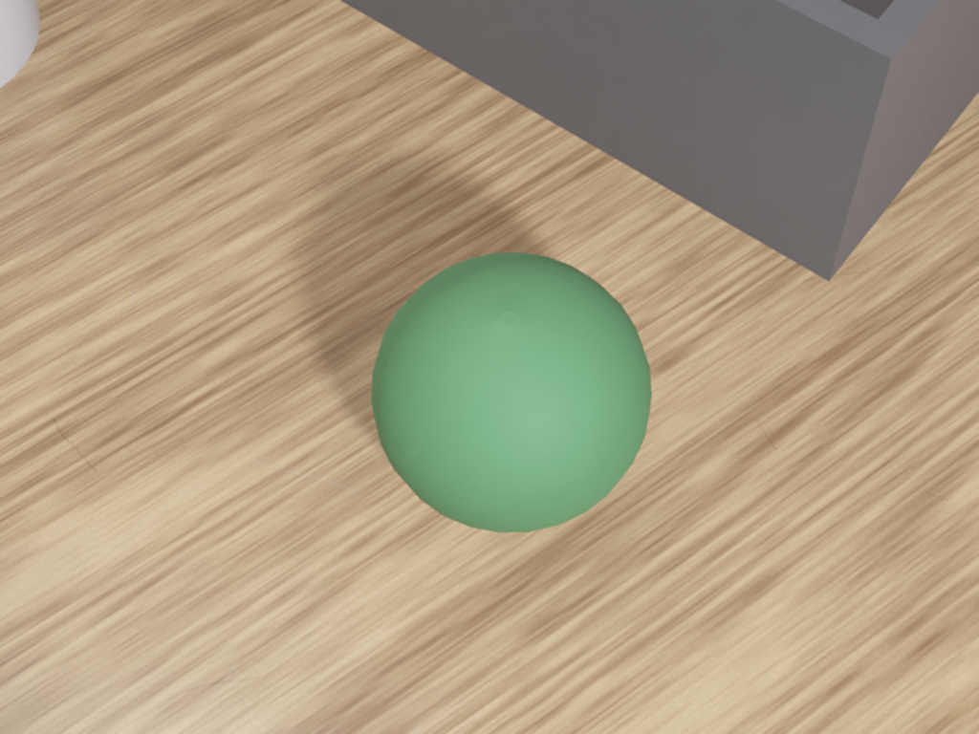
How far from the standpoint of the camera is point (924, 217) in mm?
368

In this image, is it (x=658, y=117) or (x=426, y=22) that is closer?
(x=658, y=117)

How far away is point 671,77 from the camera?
34.2 cm

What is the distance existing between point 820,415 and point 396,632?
0.344 ft

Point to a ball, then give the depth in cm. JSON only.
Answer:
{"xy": [511, 392], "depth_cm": 28.6}

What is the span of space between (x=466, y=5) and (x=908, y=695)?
0.617 feet

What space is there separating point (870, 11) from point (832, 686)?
0.592 feet

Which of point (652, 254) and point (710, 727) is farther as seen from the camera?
point (652, 254)

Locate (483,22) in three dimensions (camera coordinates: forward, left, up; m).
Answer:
(0.374, 0.002, 0.083)

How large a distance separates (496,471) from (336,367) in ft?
0.244

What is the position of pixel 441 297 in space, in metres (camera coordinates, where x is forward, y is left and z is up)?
(0.298, 0.009, 0.013)

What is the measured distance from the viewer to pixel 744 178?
35.2 cm

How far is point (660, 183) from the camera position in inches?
14.77

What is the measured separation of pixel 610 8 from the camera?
1.109 ft

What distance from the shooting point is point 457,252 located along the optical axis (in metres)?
0.367

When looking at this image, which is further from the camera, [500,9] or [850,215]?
[500,9]

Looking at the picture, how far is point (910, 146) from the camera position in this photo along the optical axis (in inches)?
13.91

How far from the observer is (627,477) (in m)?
0.336
